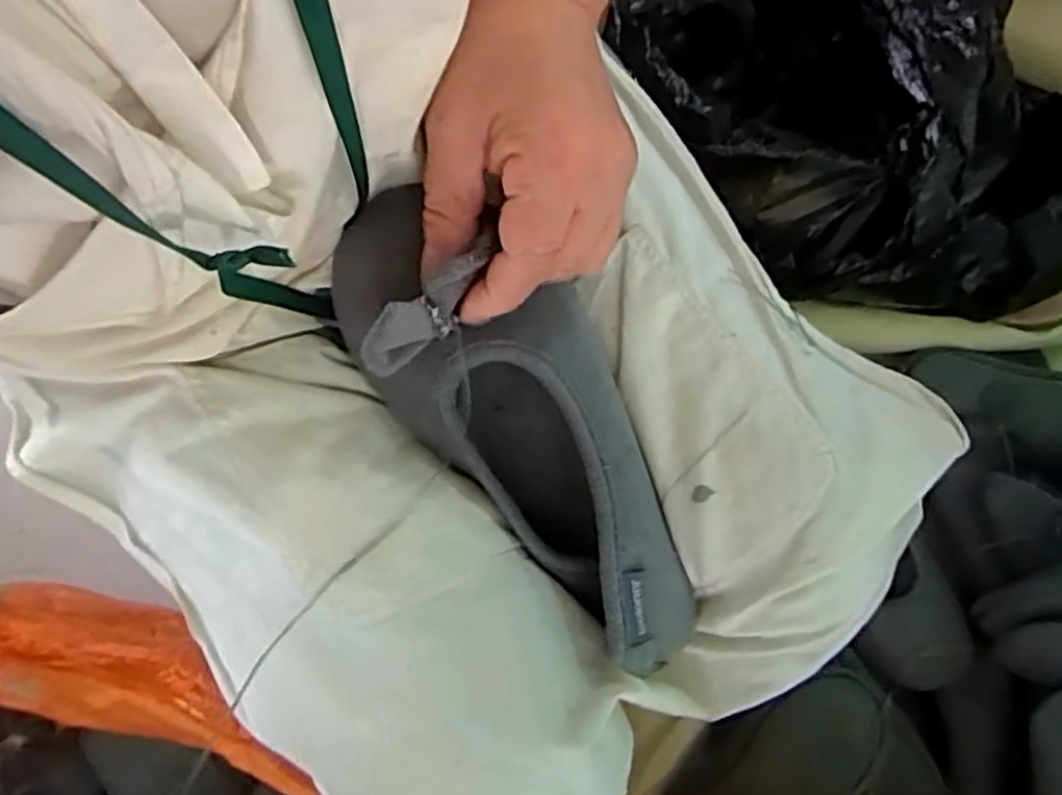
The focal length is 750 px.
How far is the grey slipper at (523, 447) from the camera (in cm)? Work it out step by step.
Edge pixels: (341, 237), (693, 629)
Actual size parallel to the image plane ~ 22.6 cm
Size in the image = sqrt((693 - 341)**2 + (629 - 237)**2) = 527 px
Distance from the camera = focal length * actual size / size in the image = 750 * 22.6 / 527 = 32.2 cm
